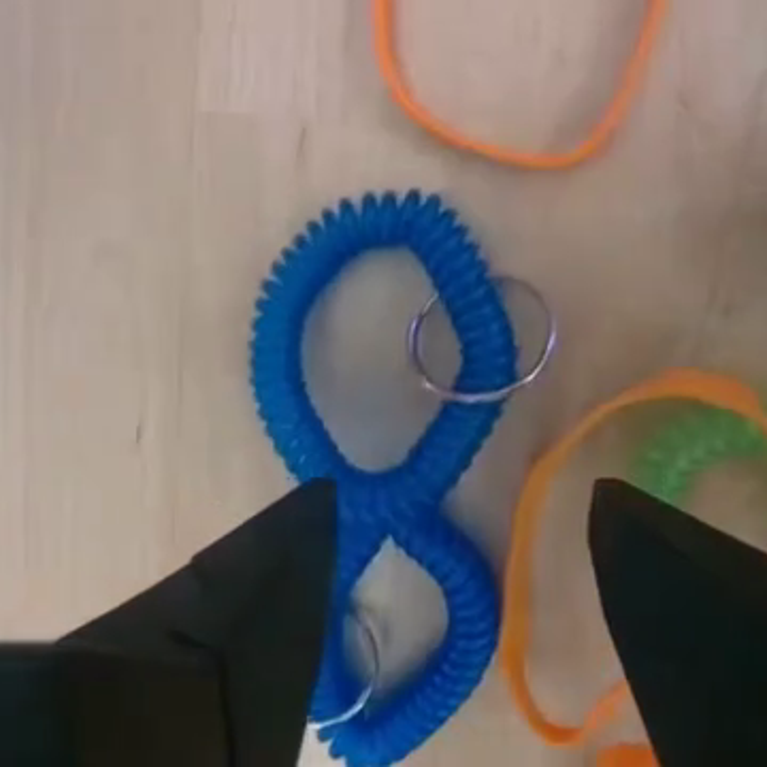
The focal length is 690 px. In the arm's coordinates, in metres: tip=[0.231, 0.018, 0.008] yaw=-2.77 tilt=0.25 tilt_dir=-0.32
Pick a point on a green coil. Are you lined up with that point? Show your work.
Green coil: pixel (712, 435)
Where the gripper would land: (473, 475)
Error right in the picture ≈ 0.040 m
Error up in the picture ≈ 0.010 m
Picture right, in the arm's axes = (cos(yaw), sin(yaw)) = (cos(-2.77), sin(-2.77)) = (-0.932, -0.363)
Picture up, in the arm's axes = (-sin(yaw), cos(yaw)) = (0.363, -0.932)
Move = error right · picture right + error up · picture up = 0.040 · (-0.932, -0.363) + 0.010 · (0.363, -0.932) = (-0.034, -0.024) m
Goal = tip + move = (0.231, 0.018) + (-0.034, -0.024) = (0.197, -0.006) m
Length of the move = √((-0.034)² + (-0.024)²) = 0.042 m
Lined up (within 0.02 m)? 0.042 ≥ 0.02, so no
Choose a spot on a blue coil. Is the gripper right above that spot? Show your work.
Blue coil: pixel (388, 501)
Where the gripper would land: (473, 475)
Error right in the picture ≈ -0.015 m
Error up in the picture ≈ -0.004 m
Picture right, in the arm's axes = (cos(yaw), sin(yaw)) = (cos(-2.77), sin(-2.77)) = (-0.932, -0.363)
Picture up, in the arm's axes = (-sin(yaw), cos(yaw)) = (0.363, -0.932)
Move = error right · picture right + error up · picture up = -0.015 · (-0.932, -0.363) + (-0.004) · (0.363, -0.932) = (0.013, 0.009) m
Goal = tip + move = (0.231, 0.018) + (0.013, 0.009) = (0.244, 0.027) m
Length of the move = √(0.013² + 0.009²) = 0.016 m
Lined up (within 0.02 m)? 0.016 < 0.02, so yes
